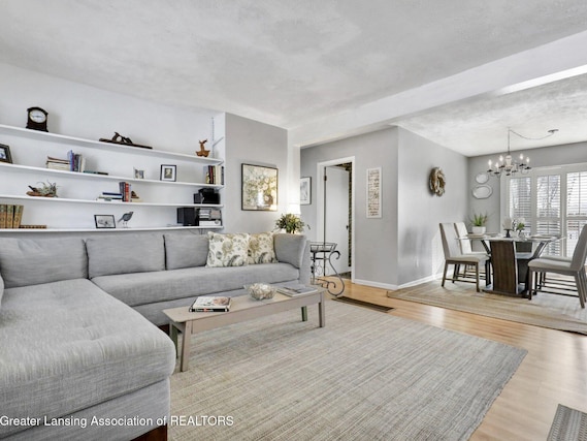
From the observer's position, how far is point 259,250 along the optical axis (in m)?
3.79

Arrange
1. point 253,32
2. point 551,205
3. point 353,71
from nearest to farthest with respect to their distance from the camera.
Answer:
point 253,32
point 353,71
point 551,205

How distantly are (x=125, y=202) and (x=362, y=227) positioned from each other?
11.1 feet

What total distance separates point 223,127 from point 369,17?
2.57 metres

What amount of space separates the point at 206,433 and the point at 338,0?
270cm

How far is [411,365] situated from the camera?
7.00 ft

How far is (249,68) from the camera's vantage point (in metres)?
3.02

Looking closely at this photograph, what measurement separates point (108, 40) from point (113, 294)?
2.12m

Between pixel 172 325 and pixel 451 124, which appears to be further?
pixel 451 124

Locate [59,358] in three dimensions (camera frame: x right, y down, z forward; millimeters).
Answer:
(-888, 524, 1157)

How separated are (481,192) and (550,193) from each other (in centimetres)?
116

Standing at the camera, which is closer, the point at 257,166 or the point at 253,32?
the point at 253,32

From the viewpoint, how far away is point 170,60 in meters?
2.88

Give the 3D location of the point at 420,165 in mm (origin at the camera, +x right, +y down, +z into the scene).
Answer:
(2118, -913, 5018)

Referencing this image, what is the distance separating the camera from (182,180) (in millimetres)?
4191

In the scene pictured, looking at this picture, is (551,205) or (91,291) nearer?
(91,291)

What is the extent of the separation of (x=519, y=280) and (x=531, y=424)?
369cm

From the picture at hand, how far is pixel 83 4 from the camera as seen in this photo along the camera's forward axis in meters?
2.13

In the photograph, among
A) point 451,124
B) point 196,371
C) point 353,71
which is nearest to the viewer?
point 196,371

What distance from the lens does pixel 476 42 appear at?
2522mm

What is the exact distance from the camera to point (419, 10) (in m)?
2.14

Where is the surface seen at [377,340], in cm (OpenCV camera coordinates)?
(71, 102, 257)

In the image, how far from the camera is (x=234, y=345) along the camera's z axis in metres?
2.47
